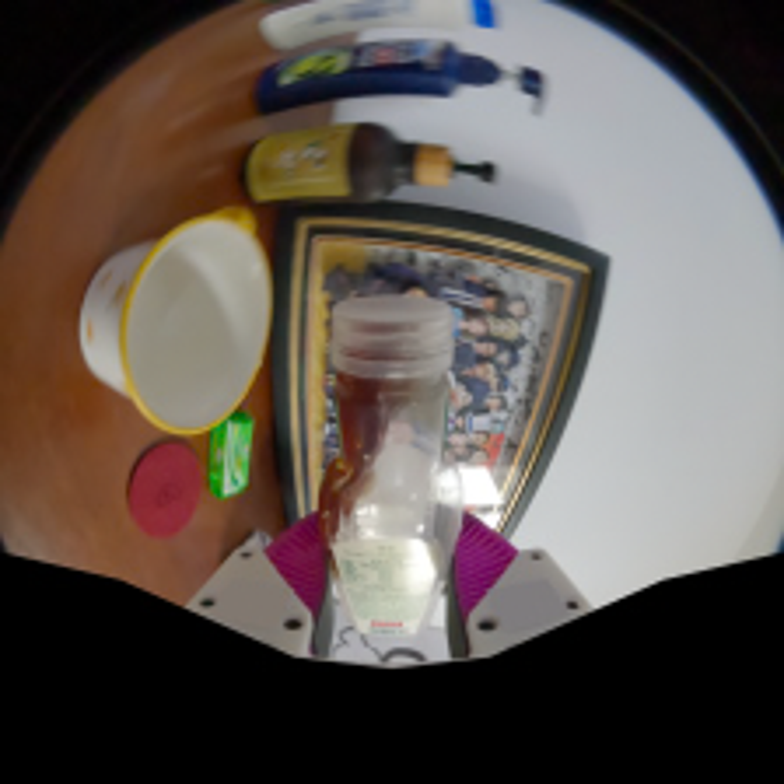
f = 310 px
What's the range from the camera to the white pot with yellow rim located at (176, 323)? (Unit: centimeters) 14.7 cm
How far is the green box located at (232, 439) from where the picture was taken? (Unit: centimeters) 24.6 cm
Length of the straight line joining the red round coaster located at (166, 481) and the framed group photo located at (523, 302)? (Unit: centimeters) 36.7 cm
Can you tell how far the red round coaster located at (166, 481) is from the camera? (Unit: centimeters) 18.4 cm
